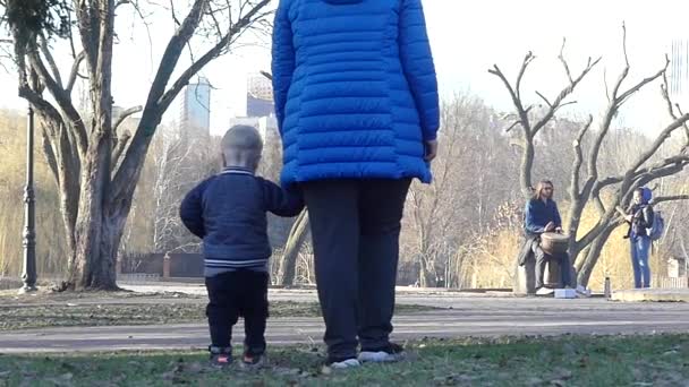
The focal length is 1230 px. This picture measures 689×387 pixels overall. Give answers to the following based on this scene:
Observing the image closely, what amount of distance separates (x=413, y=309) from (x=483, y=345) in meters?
6.24

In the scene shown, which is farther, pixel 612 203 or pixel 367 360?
pixel 612 203

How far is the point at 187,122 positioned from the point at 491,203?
2087 centimetres

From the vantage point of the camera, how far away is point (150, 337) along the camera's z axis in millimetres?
9828

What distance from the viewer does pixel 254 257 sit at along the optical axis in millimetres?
6797

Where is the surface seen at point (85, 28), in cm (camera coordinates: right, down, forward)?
(-386, -246, 1833)

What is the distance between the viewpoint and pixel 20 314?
1403 centimetres

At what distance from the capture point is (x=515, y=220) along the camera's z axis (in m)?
58.7

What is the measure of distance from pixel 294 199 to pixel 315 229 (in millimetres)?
479

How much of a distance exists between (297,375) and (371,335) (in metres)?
0.63

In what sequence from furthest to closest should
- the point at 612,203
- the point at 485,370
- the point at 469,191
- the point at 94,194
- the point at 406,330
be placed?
the point at 469,191 → the point at 612,203 → the point at 94,194 → the point at 406,330 → the point at 485,370

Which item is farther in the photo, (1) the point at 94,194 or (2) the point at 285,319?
(1) the point at 94,194

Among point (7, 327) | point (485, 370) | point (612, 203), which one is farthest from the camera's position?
point (612, 203)

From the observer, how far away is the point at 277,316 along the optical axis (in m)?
12.8

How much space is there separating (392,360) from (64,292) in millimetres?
14912

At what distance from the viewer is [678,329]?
9742mm

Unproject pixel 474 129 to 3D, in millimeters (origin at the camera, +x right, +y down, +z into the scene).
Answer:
(6865, -3388, 65062)

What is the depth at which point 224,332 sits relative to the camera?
677 cm

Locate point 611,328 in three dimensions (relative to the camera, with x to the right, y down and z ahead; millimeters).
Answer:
(2153, 1093, 9922)

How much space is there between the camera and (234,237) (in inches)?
266

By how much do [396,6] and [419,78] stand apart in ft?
1.26

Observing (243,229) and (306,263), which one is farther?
(306,263)

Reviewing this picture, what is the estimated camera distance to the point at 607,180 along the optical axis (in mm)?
39688
